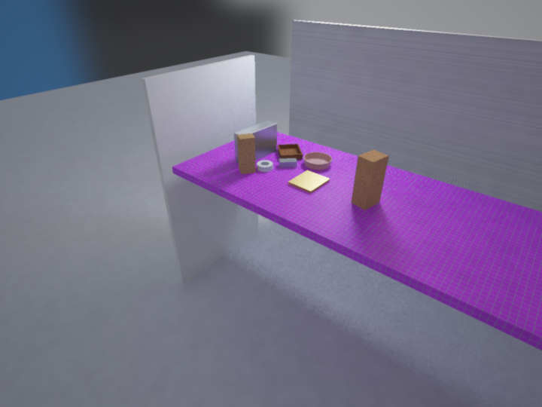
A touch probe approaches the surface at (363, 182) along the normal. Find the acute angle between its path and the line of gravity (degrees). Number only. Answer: 90
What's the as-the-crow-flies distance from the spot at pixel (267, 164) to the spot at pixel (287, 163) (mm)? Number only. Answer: 72
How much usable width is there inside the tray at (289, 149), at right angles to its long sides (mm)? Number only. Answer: 75
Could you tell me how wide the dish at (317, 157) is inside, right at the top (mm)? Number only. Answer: 100
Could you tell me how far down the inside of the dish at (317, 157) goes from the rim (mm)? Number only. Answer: 21
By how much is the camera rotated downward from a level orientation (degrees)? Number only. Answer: 33
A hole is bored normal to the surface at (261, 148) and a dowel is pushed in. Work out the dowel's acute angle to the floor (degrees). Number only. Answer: 0
